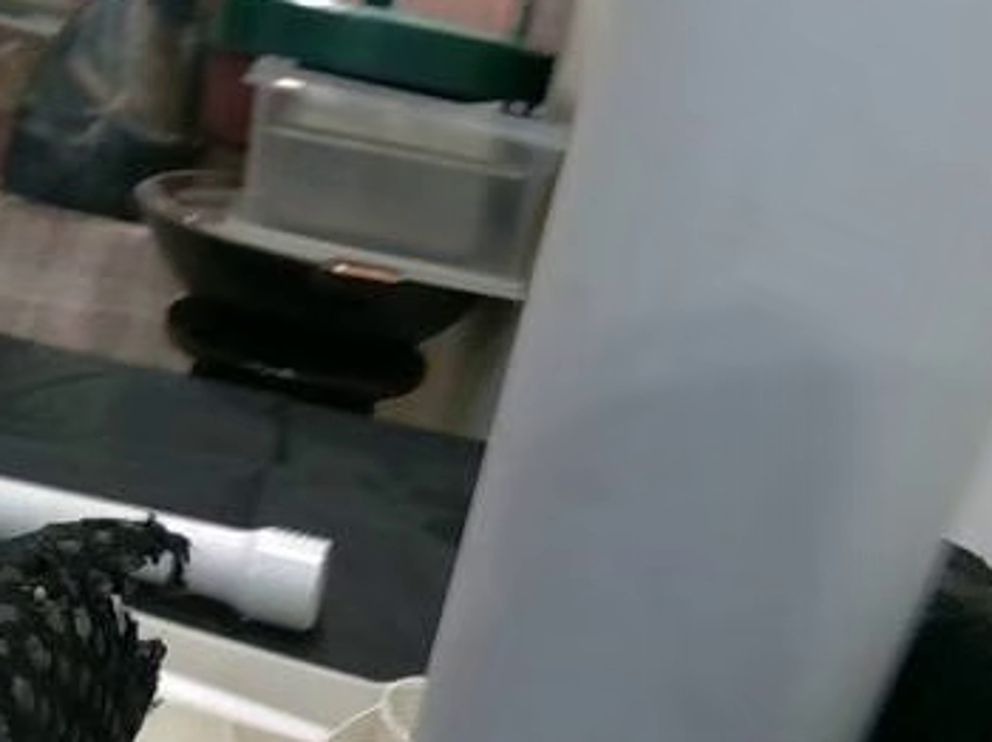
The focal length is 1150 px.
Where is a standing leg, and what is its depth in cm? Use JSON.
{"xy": [724, 480], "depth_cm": 6.5}
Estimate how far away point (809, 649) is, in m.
0.069
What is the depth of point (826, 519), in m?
0.065
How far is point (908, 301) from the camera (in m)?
0.062
